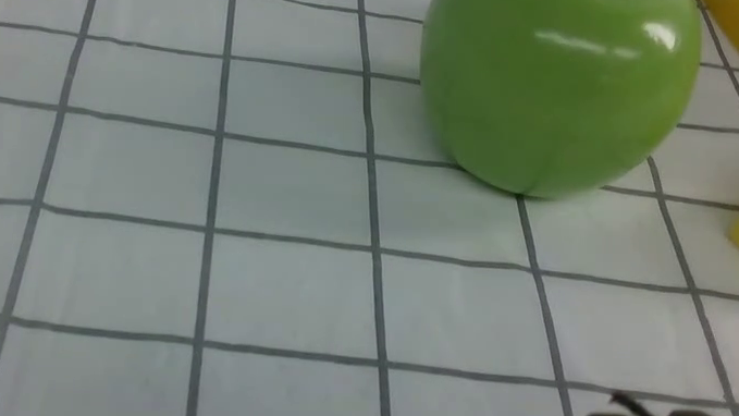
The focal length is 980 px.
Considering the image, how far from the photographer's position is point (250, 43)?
13.39 inches

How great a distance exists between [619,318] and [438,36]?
97mm

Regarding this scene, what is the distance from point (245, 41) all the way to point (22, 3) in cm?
7.6

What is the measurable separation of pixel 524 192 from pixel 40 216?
145mm

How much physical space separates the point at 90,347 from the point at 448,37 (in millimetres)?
133

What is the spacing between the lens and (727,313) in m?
0.304

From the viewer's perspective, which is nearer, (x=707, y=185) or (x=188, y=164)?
(x=188, y=164)

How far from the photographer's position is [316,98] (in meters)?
0.327

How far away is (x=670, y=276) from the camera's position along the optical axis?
310 millimetres

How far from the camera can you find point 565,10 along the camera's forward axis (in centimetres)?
27.1

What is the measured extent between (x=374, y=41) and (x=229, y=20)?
53mm

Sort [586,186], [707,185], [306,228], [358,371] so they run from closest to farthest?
[358,371] < [306,228] < [586,186] < [707,185]

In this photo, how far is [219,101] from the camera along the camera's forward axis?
12.37 inches

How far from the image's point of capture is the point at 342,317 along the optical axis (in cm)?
26.6

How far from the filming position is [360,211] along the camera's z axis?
0.296 meters

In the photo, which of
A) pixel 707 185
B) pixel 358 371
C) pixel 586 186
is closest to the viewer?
pixel 358 371

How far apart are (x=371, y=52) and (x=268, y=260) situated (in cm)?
11.0

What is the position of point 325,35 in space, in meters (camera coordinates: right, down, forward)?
(-0.016, -0.062, 0.353)

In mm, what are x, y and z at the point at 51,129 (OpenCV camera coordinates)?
(-95, -24, 287)

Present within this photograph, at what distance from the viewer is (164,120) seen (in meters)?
0.302

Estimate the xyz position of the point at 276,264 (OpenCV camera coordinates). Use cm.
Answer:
(-2.6, 1.6, 27.3)

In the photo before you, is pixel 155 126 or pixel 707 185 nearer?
pixel 155 126

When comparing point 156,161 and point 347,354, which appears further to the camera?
point 156,161
